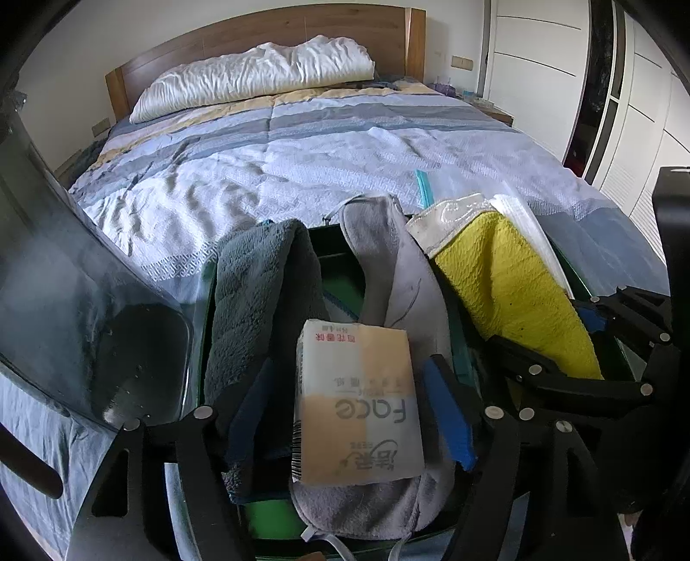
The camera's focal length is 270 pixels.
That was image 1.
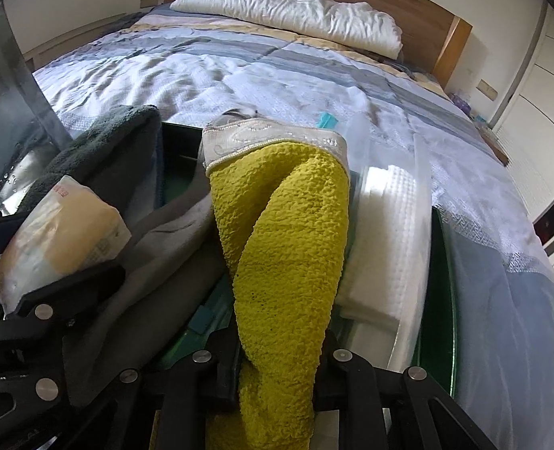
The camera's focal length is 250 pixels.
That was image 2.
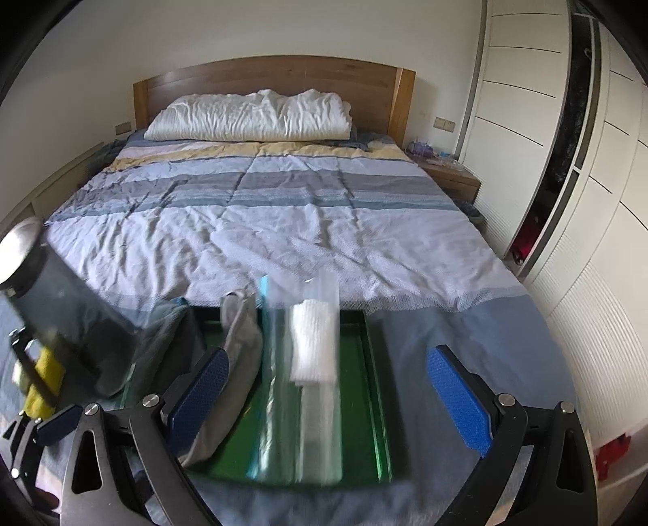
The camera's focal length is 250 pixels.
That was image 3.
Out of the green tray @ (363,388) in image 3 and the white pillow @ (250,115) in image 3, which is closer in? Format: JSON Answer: {"result": "green tray"}
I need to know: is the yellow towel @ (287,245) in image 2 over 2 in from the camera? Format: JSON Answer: {"result": true}
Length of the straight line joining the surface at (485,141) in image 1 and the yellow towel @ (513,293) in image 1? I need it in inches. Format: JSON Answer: {"result_in": 18.5}
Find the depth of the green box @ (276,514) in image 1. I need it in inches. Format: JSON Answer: {"result_in": 4.2}
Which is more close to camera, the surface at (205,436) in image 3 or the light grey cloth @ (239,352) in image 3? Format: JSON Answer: {"result": "surface at (205,436) in image 3"}
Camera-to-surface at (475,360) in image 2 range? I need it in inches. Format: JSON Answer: {"result_in": 5.7}
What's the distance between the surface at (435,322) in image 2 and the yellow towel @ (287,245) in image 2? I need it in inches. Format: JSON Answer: {"result_in": 5.8}
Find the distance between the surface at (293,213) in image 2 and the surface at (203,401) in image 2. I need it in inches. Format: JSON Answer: {"result_in": 2.9}
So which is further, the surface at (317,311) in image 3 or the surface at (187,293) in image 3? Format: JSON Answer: {"result": "surface at (187,293) in image 3"}
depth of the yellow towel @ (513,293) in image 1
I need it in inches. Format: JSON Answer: {"result_in": 5.4}
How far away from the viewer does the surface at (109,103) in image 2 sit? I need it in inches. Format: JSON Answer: {"result_in": 11.1}
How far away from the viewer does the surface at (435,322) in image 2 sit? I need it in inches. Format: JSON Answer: {"result_in": 6.1}
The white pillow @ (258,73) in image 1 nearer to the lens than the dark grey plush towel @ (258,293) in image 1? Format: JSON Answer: {"result": false}
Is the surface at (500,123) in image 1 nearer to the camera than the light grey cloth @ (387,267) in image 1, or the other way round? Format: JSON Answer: {"result": "light grey cloth @ (387,267) in image 1"}
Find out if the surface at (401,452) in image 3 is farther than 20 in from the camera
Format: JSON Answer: {"result": false}
